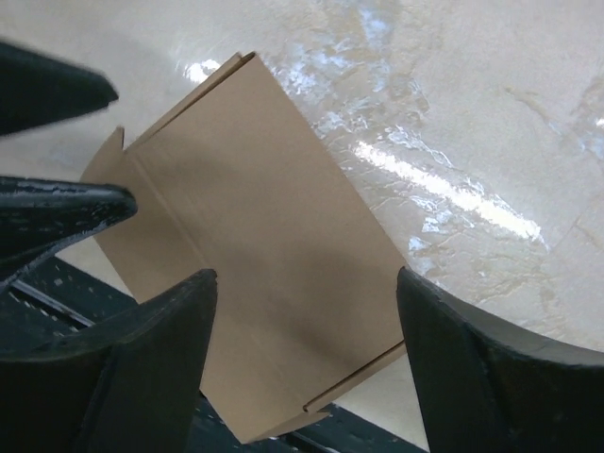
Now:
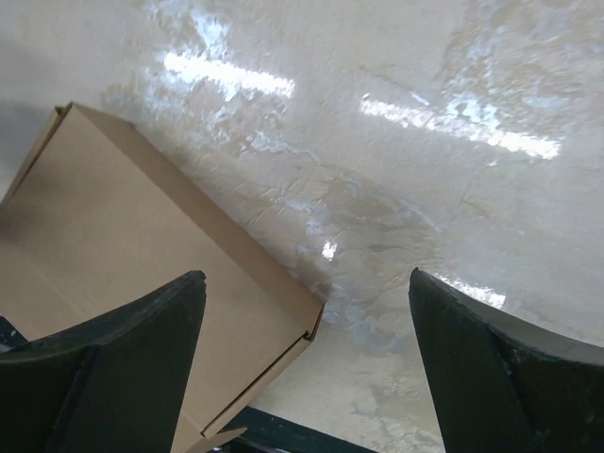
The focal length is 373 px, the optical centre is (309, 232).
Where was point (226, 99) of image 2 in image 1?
[374, 90]
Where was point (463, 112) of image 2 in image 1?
[590, 148]
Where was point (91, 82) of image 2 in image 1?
[238, 44]
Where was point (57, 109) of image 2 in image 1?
[238, 55]
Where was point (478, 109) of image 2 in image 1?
[603, 148]
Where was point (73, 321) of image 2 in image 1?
[189, 268]
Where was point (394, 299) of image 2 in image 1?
[493, 306]
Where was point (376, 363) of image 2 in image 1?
hidden
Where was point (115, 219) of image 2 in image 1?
[271, 171]
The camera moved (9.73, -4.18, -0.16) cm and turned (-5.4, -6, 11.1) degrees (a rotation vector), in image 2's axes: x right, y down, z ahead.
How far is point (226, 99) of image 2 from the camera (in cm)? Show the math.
In image 1: (374, 90)
Lens distortion: small
Corrected for the turn = (374, 90) rotated by (5.4, 6, -11.1) degrees = (384, 30)
Disparity in x = 384 − 226 = 158 px
Pixels from centre = 384 − 309 = 75 px
Depth = (focal length × move right − pixels from centre × move ahead) ÷ disparity = (373 × 9.73 − 75 × (-0.16)) ÷ 158 = (3629.29 − (-12)) ÷ 158 = 3641.29 ÷ 158 = 23.0 cm
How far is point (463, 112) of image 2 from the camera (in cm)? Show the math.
In image 1: (590, 148)
Lens distortion: small
Corrected for the turn = (590, 148) rotated by (5.4, 6, -11.1) degrees = (640, 37)
Disparity in x = 640 − 463 = 177 px
Pixels from centre = 640 − 309 = 331 px
Depth = (focal length × move right − pixels from centre × move ahead) ÷ disparity = (373 × 9.73 − 331 × (-0.16)) ÷ 177 = (3629.29 − (-52.96)) ÷ 177 = 3682.25 ÷ 177 = 20.8 cm
